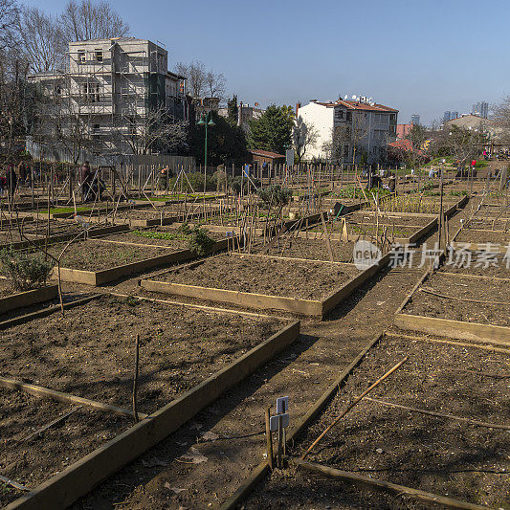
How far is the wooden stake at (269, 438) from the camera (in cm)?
304.1
